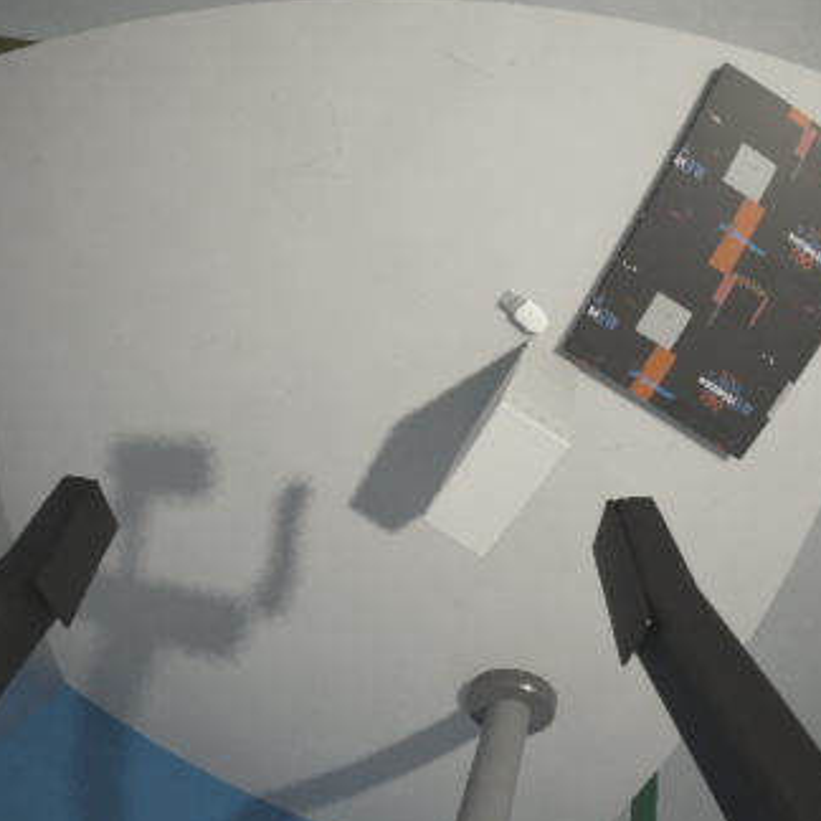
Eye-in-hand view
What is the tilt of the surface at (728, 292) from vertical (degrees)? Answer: 90°
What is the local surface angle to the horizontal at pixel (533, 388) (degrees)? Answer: 90°
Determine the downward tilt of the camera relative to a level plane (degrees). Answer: 62°
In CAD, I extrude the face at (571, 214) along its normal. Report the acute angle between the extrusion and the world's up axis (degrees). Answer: 0°
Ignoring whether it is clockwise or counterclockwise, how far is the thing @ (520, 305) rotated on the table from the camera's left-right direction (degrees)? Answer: 39°
